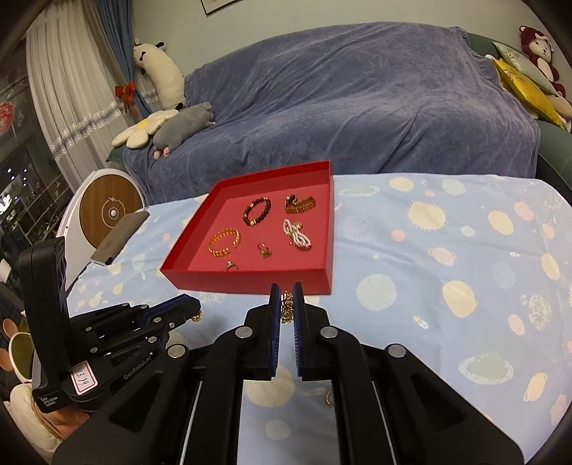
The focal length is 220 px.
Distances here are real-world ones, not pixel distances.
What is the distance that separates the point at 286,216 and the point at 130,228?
470 millimetres

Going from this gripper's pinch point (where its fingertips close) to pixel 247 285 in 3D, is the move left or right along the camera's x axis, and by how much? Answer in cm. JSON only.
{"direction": "left", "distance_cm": 4.8}

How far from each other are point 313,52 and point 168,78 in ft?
4.093

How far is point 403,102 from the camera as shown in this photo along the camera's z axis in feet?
2.330

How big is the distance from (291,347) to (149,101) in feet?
7.129

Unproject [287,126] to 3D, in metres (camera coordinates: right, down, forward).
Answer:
(0.005, -0.424, 0.811)

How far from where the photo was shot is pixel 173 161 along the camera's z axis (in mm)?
1027

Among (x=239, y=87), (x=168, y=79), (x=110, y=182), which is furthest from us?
(x=168, y=79)

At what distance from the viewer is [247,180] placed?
437mm

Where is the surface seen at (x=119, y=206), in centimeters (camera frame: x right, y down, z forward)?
(-96.2, -14.9, 99.8)

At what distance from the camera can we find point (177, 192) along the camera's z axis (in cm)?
109.6

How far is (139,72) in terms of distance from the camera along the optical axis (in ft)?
4.154

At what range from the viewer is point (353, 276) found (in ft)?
0.827

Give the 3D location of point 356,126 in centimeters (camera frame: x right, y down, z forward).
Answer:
(25.4, -38.2, 70.6)

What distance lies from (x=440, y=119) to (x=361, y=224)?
2.212 ft

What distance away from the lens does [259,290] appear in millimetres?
261

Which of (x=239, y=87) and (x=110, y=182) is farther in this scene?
(x=239, y=87)

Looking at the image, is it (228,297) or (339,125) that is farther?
(339,125)

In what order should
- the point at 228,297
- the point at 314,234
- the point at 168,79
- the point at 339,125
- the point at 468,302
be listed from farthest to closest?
the point at 168,79, the point at 339,125, the point at 314,234, the point at 228,297, the point at 468,302

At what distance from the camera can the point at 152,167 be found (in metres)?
1.104

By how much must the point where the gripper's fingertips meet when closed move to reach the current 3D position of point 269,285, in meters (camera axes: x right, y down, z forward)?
(-0.021, 0.025, 0.119)

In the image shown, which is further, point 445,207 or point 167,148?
point 167,148

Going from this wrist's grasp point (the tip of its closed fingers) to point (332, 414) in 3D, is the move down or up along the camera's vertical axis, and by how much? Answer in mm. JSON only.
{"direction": "down", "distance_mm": 127}

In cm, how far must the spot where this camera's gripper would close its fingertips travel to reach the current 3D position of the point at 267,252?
18.9

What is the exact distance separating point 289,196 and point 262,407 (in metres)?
0.317

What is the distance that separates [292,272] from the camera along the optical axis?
22.1 cm

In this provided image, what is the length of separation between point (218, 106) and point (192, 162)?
0.613 metres
